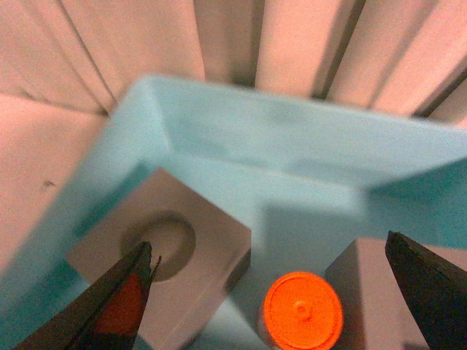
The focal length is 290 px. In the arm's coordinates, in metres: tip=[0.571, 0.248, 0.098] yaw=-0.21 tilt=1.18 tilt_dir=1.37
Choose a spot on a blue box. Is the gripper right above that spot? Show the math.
Blue box: pixel (318, 175)
Going straight down, the gripper lands at: (244, 334)
Gap right in the image ~ 0.080 m
Gap up in the image ~ 0.148 m
Image right, in the arm's axes = (cos(yaw), sin(yaw)) = (cos(-0.21), sin(-0.21)) = (0.978, -0.208)
Image up, in the arm's axes = (-sin(yaw), cos(yaw)) = (0.208, 0.978)
Move = gap right * image right + gap up * image up = 0.080 * (0.978, -0.208) + 0.148 * (0.208, 0.978) = (0.109, 0.128) m
New position = tip + move = (0.571, 0.248) + (0.109, 0.128) = (0.680, 0.376) m
Length of the move = sqrt(0.109**2 + 0.128**2) = 0.168 m
Lined up (within 0.02 m)? 0.168 >= 0.02, so no
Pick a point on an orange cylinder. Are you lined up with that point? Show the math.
Orange cylinder: pixel (300, 316)
Going straight down, the gripper lands at: (244, 334)
Gap right in the image ~ 0.032 m
Gap up in the image ~ -0.005 m (measured parallel to the ground, though from here the point appears above the landing spot)
Image right, in the arm's axes = (cos(yaw), sin(yaw)) = (cos(-0.21), sin(-0.21)) = (0.978, -0.208)
Image up, in the arm's axes = (-sin(yaw), cos(yaw)) = (0.208, 0.978)
Move = gap right * image right + gap up * image up = 0.032 * (0.978, -0.208) + (-0.005) * (0.208, 0.978) = (0.030, -0.012) m
New position = tip + move = (0.571, 0.248) + (0.030, -0.012) = (0.601, 0.236) m
Length of the move = sqrt(0.030**2 + (-0.012)**2) = 0.032 m
Lined up (within 0.02 m)? 0.032 >= 0.02, so no
